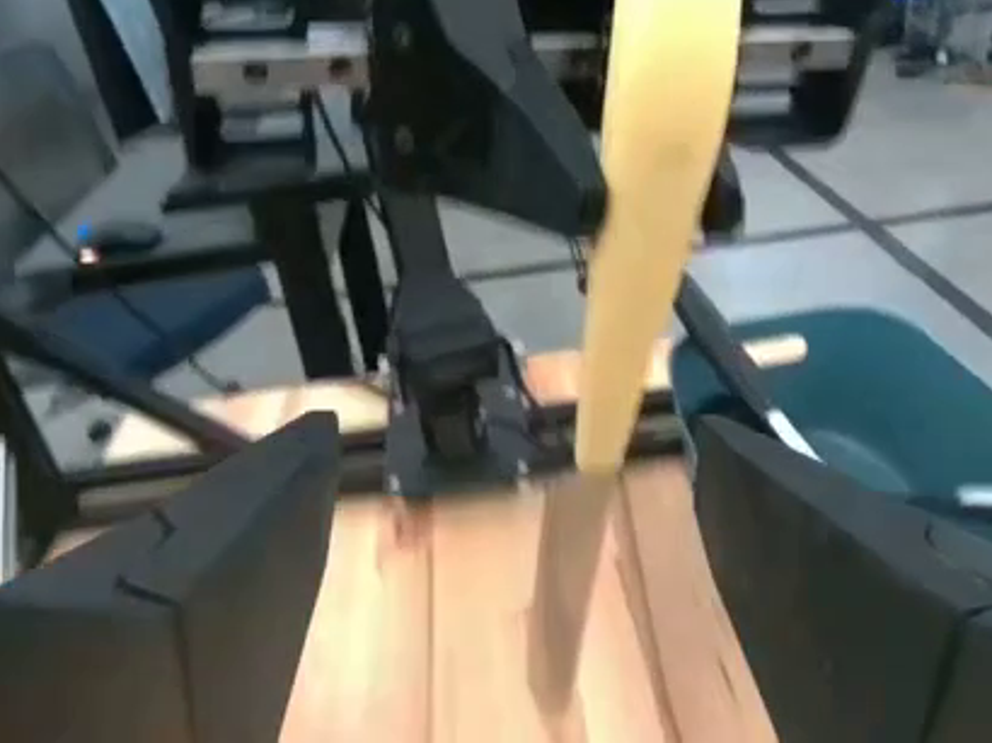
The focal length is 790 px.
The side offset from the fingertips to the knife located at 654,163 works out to 2.2 centimetres right.
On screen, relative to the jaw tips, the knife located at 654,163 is higher.
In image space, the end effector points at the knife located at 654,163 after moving up.
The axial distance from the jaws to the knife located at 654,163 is 3.2 centimetres.
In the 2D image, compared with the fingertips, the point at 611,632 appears lower.
